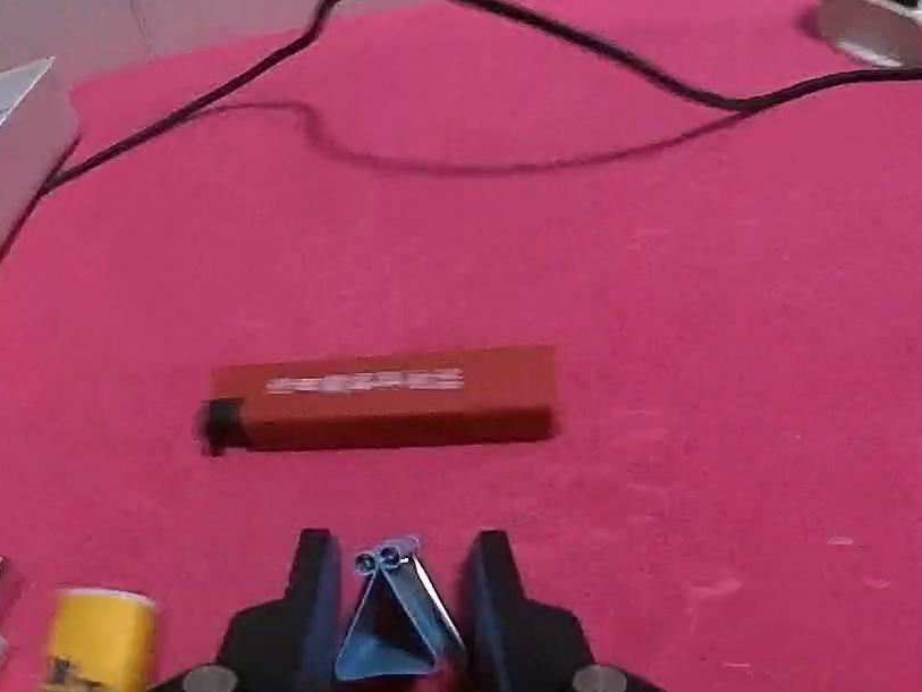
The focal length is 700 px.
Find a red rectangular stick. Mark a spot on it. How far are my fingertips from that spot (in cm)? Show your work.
Where the fingertips would meet: at (408, 559), depth ~ 12.9 cm
Red rectangular stick: at (382, 396), depth ~ 14.6 cm
Forward = object depth - fingertip depth = 14.6 - 12.9 = 1.7 cm
Right of the fingertips ~ -0.5 cm
Down from the fingertips ~ -3.0 cm
Total distance = sqrt(forward**2 + right**2 + down**2) = sqrt(1.7**2 + (-0.5)**2 + (-3.0)**2) = 3.5 cm
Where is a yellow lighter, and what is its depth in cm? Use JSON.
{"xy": [99, 657], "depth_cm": 11.7}
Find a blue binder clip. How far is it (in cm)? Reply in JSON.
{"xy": [388, 623], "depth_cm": 11.8}
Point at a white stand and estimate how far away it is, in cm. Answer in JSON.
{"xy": [877, 26], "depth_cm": 22.6}
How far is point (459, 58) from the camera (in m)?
0.27
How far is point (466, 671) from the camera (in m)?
0.12
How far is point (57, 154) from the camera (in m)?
0.27
